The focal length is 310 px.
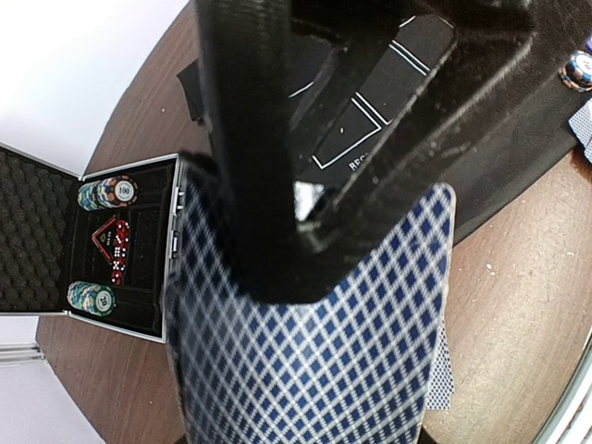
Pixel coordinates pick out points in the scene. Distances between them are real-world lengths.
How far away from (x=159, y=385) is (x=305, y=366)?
35.5 centimetres

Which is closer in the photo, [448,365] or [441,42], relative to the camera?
[448,365]

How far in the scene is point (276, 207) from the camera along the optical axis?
0.043m

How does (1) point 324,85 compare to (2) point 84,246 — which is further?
(2) point 84,246

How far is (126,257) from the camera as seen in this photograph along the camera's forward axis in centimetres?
34.2

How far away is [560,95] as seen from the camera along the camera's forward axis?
22.4 cm

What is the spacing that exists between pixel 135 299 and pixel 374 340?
36.3 cm

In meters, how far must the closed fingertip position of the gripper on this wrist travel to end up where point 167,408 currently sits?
0.312

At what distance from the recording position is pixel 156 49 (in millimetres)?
433

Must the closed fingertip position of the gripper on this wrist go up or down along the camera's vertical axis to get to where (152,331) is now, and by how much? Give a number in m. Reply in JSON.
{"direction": "down", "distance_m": 0.055}

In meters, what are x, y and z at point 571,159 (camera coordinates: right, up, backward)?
(0.256, 0.069, -0.218)

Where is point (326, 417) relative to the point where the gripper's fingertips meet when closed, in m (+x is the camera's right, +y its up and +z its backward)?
(0.003, 0.018, 0.043)

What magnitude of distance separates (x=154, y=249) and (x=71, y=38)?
356 millimetres

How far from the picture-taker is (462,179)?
0.815ft

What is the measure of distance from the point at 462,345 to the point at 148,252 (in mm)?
346

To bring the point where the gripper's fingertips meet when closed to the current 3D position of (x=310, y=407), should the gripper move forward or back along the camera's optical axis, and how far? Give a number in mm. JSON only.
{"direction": "back", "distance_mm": 44}

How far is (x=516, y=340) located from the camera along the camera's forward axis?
213 mm

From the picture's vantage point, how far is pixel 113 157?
16.10 inches

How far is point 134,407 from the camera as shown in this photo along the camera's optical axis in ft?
1.056

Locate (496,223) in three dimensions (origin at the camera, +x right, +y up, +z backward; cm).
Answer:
(16.7, 0.6, -23.6)

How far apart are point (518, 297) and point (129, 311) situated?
0.413 m

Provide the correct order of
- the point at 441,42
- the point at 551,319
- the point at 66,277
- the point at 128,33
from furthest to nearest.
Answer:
the point at 128,33 → the point at 66,277 → the point at 441,42 → the point at 551,319

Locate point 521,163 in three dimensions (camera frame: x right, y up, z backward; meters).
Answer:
(0.197, 0.061, -0.232)

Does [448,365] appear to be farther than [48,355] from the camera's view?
No

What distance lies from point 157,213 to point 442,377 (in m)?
0.346

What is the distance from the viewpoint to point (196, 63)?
360mm

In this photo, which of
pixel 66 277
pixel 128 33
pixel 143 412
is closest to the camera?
pixel 143 412
